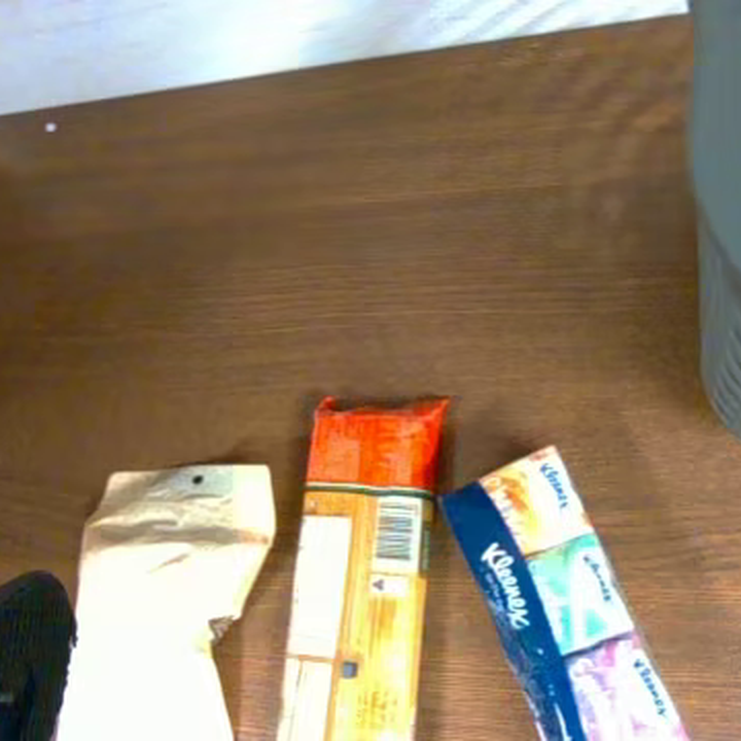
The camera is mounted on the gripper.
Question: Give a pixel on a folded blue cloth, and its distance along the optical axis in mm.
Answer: I don't see a folded blue cloth.

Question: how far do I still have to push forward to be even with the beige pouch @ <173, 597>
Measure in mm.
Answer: 234mm

